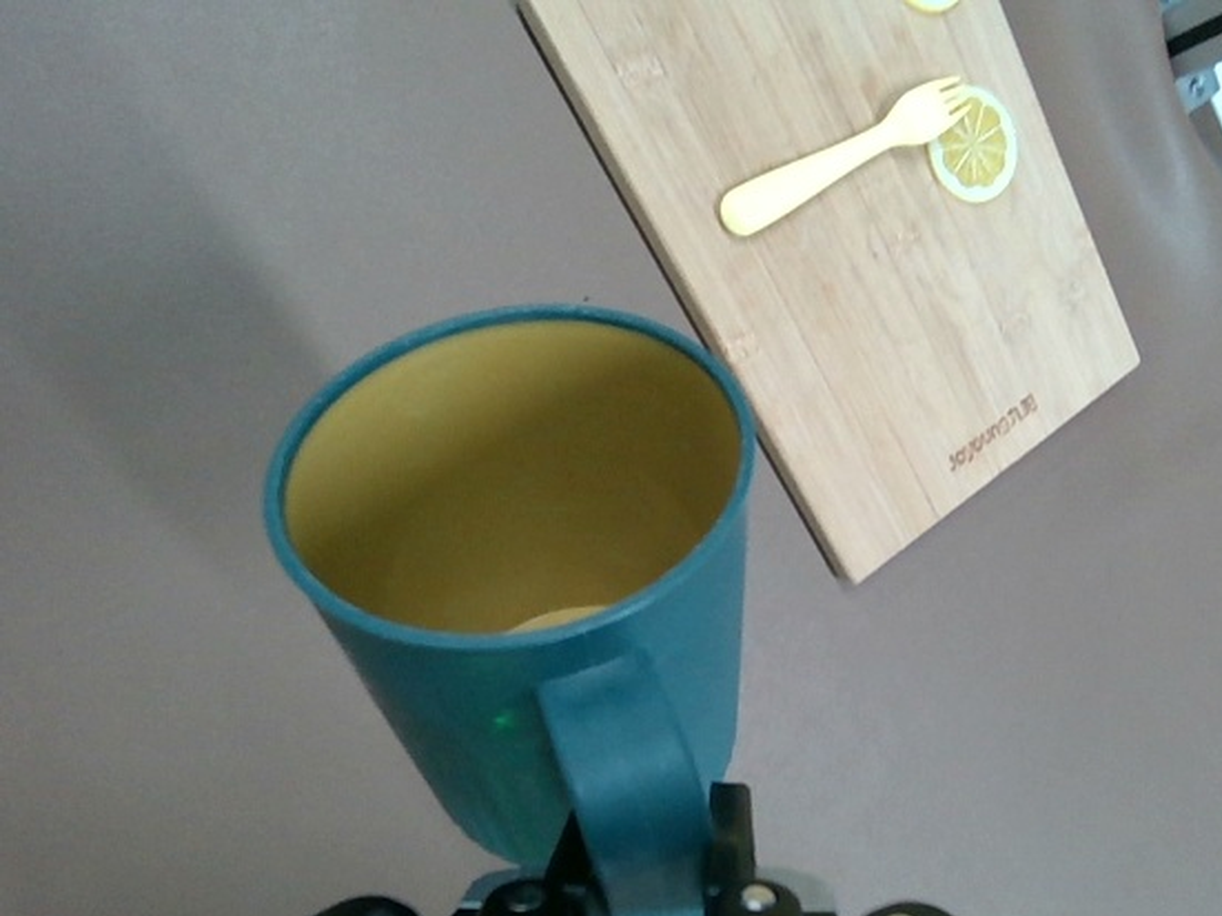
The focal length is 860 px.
Input: The length of the cup is what? Give it in meters.
Output: 0.101m
Input: For my lab report, what is the width of the cup? Give it in meters.
Output: 0.068m
Input: So how far away from us is the cup in this picture? Give it in meters.
Output: 0.186m
